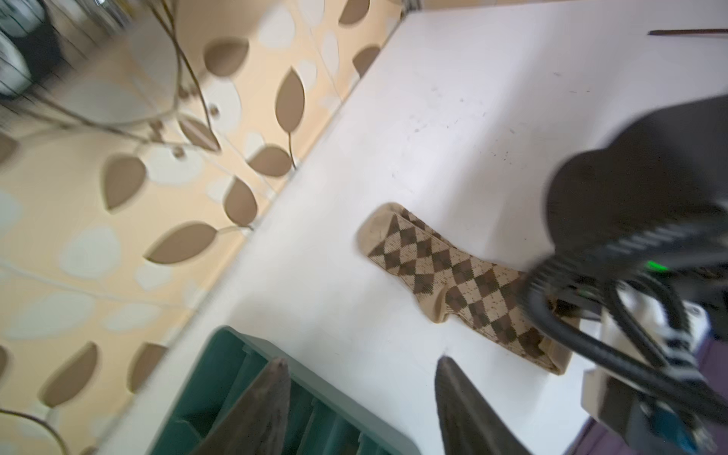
Operator: In this image, is the spot at (127, 204) over 0.68 meters away from the camera? Return a boolean.
Robot: False
Operator: In this image, is the spot at (383, 61) over 1 meter away from the camera? Return a boolean.
Robot: False
Operator: In this image, is the spot at (581, 422) over 0.5 meters away from the camera? Return a boolean.
Robot: False
Operator: In this image, is the spot at (252, 95) over 0.21 meters away from the camera? Return a boolean.
Robot: True
Operator: In this image, is the spot at (377, 188) over 1.1 meters away from the camera? Return a boolean.
Robot: False
Operator: In this image, is the spot at (128, 64) over 0.8 meters away from the camera? Return a boolean.
Robot: False
Operator: How far into the scene is the spot at (362, 223), counting from the camera?
Robot: About 0.431 meters.
Operator: I'm wondering how far the spot at (127, 204) is from the spot at (377, 188).
Robot: About 0.392 meters.
